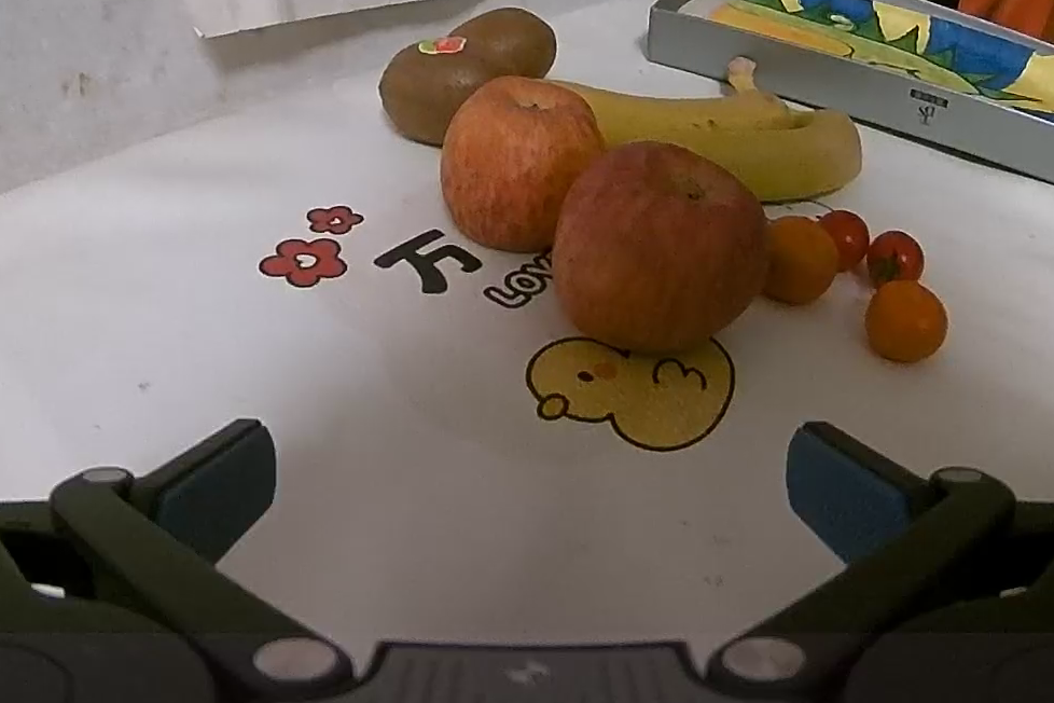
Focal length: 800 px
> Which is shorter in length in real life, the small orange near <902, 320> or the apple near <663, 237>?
The small orange
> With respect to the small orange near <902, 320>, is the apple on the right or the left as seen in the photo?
Left
